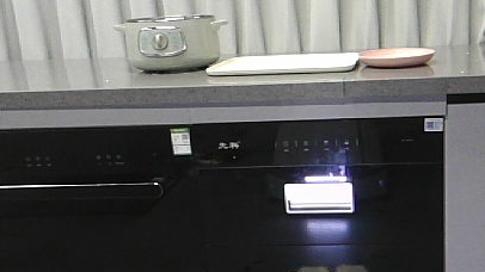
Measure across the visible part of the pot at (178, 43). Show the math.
Real size: about 24.6 cm
Opposite edges: (125, 46), (217, 41)
Size in pixels = sqrt((217 - 125)^2 + (46 - 41)^2) = 92 px
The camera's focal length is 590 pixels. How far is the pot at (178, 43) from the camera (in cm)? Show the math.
Distance from the camera = focal length * real size / size in pixels = 590 * 24.6 / 92 = 157.8 cm
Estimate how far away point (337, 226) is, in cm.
144.4
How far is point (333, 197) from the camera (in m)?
1.421
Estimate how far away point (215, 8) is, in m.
1.957
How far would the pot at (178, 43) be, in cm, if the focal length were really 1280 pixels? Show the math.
Distance from the camera = focal length * real size / size in pixels = 1280 * 24.6 / 92 = 342.3 cm
